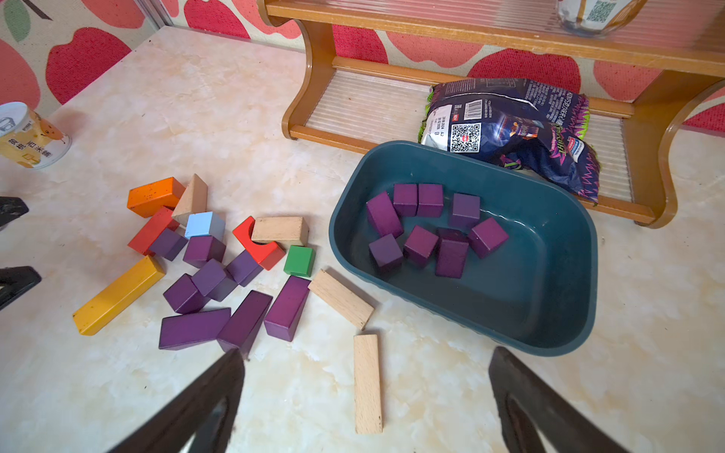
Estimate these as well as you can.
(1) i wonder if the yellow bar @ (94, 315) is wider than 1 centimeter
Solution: Yep
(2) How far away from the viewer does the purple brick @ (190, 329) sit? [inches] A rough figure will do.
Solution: 11 inches
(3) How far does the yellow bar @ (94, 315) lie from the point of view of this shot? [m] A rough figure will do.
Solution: 0.29 meters
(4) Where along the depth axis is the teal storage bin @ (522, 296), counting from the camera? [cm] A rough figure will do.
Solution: 28 centimeters
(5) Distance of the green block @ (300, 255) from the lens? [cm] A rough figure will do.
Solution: 30 centimeters
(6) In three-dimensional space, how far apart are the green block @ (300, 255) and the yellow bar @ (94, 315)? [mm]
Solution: 238 millimeters
